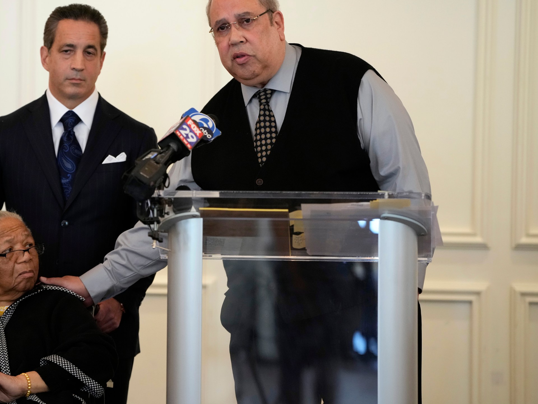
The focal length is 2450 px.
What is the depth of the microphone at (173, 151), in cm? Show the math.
Opposite edges: (125, 192), (210, 116)
Actual size parallel to the image plane ≈ 21.4 cm
Size in pixels = √((210 - 125)² + (192 - 116)²) = 114 px
Distance from the camera = focal length × actual size / size in pixels = 2450 × 21.4 / 114 = 459.9 cm
